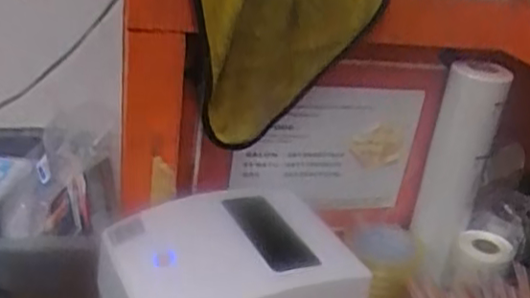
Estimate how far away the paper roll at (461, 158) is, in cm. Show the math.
Edges: (489, 61), (422, 272)
Real size ≈ 25.2 cm
Size in the image = √((489 − 422)² + (272 − 61)²) = 221 px
Focal length ≈ 650 px
Distance from the camera = focal length × real size / size in the image = 650 × 25.2 / 221 = 74.1 cm
